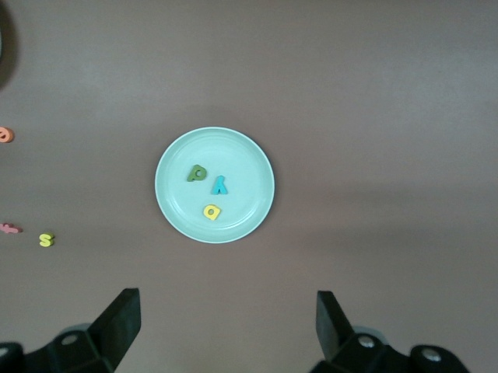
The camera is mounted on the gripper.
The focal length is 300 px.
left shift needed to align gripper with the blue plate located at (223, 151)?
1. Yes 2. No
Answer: 1
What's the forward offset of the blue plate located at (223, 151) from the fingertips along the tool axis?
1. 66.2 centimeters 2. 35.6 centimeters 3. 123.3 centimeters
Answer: 2
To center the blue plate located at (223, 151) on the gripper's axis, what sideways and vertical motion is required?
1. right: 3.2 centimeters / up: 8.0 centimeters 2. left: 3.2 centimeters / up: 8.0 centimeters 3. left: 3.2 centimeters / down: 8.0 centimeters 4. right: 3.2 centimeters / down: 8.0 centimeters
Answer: 2
